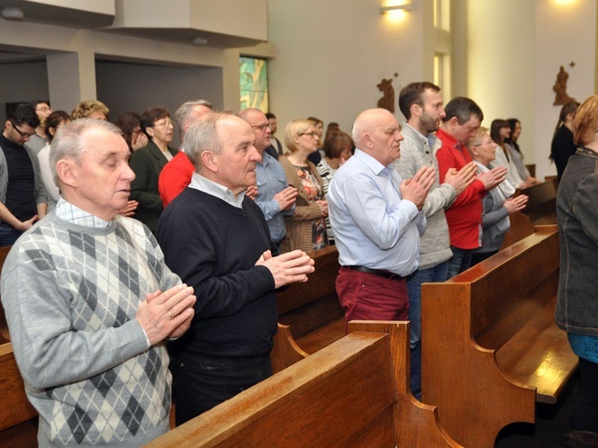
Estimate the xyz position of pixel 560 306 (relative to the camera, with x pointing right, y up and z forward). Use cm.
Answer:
(95, -30, 268)

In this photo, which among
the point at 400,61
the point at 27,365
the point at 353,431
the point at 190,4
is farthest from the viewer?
the point at 400,61

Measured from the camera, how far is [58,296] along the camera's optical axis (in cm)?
160

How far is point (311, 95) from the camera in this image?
12.8 m

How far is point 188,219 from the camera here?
82.4 inches

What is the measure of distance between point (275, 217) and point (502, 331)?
1266mm

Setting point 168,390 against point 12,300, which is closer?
point 12,300

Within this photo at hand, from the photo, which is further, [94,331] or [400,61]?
[400,61]

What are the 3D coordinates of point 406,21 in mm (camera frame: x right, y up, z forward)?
(1754, 3309, 12027)

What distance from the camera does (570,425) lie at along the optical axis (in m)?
2.78

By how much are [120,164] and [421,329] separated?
1652 millimetres

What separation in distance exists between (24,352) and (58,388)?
0.45ft

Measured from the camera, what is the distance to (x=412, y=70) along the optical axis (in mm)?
11995

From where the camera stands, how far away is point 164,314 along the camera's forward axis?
65.5 inches

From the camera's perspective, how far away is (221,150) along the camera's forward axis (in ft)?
7.31

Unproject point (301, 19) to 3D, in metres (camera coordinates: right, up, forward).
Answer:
(0.04, 3.52, 12.70)

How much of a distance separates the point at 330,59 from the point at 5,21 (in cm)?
572

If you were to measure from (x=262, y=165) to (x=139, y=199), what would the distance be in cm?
79

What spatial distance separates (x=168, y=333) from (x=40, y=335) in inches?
11.0

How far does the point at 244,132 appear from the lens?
2.28 meters

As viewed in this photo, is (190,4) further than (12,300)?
Yes

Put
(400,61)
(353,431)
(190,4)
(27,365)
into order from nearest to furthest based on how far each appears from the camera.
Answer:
(27,365), (353,431), (190,4), (400,61)

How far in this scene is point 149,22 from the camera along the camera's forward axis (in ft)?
31.0
